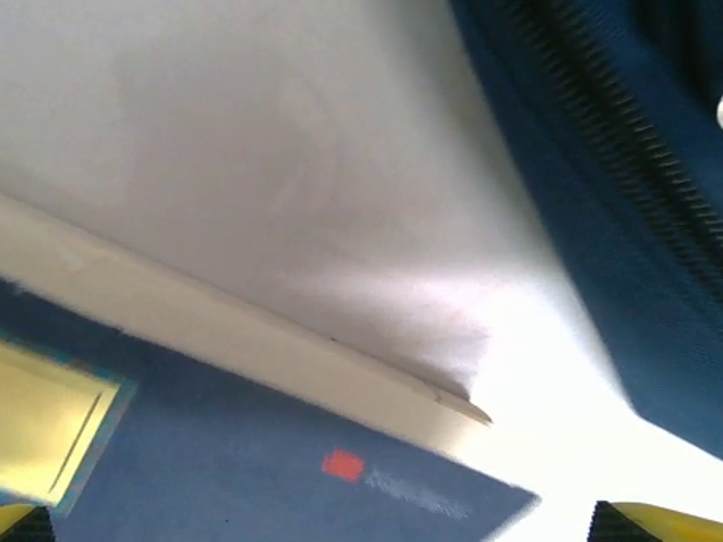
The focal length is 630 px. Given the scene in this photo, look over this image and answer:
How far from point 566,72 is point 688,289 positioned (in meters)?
0.05

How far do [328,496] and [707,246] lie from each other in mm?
95

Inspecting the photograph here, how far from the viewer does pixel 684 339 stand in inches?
5.52

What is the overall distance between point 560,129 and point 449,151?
0.02 metres

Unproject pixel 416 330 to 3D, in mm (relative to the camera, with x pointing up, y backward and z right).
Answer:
(-13, -139, 12)

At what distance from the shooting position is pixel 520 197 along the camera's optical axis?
0.450 ft

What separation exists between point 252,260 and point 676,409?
0.356ft

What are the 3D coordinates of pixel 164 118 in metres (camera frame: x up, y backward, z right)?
(0.029, -0.115, -0.037)

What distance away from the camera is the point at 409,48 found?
123 millimetres

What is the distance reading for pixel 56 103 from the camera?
0.11 meters

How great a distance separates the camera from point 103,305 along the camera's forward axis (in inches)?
4.72

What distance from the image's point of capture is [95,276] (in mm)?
118

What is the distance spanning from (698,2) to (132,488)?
14.1 centimetres

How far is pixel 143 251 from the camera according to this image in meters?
0.12

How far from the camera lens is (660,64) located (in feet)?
0.37

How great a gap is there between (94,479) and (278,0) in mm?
103

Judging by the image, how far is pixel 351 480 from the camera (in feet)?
0.47

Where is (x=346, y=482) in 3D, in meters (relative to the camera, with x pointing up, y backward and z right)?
(-0.049, -0.143, -0.004)
